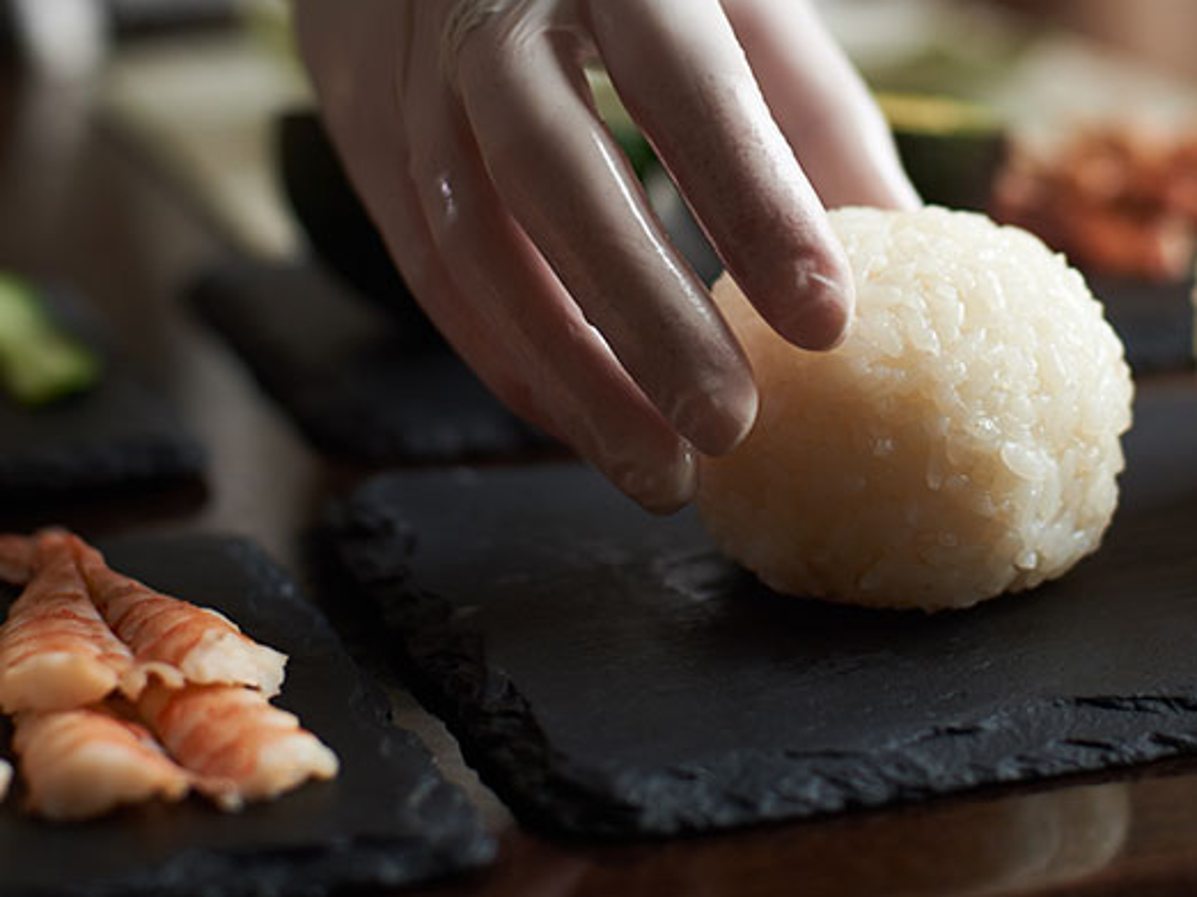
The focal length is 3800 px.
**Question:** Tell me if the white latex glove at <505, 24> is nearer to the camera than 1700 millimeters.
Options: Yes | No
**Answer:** Yes

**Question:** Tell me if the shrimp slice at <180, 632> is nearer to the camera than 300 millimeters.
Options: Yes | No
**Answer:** No

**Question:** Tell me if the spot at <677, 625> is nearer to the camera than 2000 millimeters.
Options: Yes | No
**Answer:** Yes

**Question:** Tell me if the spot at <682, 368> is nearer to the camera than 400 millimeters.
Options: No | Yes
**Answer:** No

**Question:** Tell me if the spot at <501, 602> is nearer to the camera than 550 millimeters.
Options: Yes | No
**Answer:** No

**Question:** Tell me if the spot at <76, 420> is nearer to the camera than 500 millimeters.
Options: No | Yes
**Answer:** No

